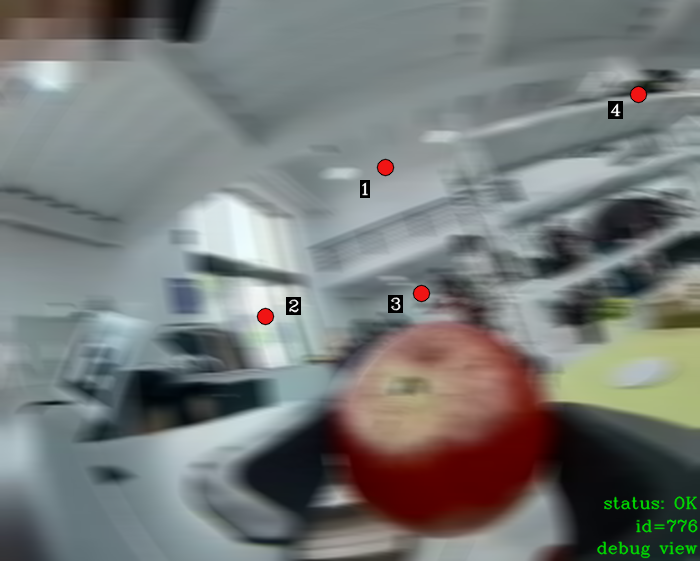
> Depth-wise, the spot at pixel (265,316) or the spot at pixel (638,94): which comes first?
The spot at pixel (638,94) is nearer.
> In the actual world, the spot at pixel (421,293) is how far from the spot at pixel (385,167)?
Close to 3.47 m.
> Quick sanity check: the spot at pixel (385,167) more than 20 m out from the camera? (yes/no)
no
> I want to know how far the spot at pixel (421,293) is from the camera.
It's 7.09 m away.
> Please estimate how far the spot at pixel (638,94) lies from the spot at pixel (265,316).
approx 6.03 m
